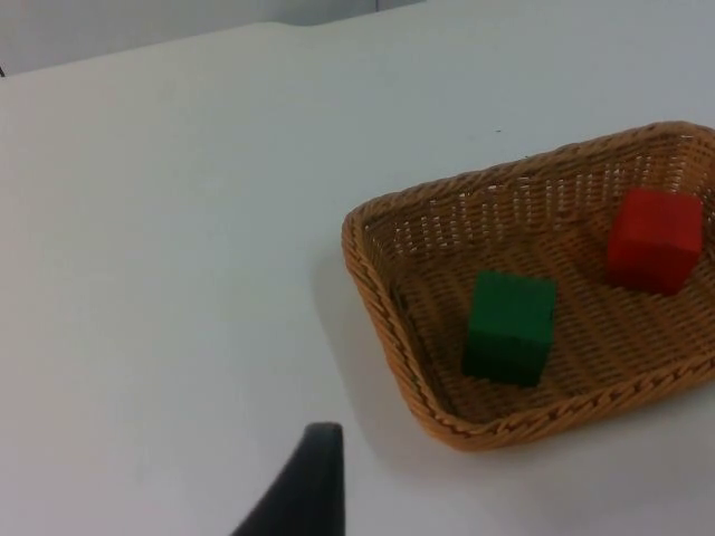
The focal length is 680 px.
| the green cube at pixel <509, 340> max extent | 67 millimetres |
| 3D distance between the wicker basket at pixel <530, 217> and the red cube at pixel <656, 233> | 91 millimetres |
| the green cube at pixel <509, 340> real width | 48 millimetres |
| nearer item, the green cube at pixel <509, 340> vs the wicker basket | The green cube |
